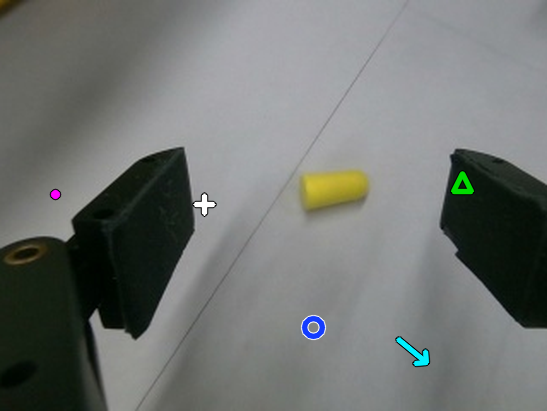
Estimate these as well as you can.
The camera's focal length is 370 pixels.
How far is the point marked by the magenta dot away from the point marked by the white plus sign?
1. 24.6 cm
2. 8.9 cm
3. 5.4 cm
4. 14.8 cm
3

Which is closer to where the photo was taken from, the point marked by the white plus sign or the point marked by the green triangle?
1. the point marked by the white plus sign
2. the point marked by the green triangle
2

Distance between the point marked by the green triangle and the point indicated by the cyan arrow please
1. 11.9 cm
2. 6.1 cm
2

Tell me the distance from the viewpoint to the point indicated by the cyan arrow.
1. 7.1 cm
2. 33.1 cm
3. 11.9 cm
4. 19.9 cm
3

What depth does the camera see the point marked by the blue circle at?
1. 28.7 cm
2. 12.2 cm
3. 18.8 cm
2

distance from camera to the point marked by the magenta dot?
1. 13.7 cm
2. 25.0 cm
1

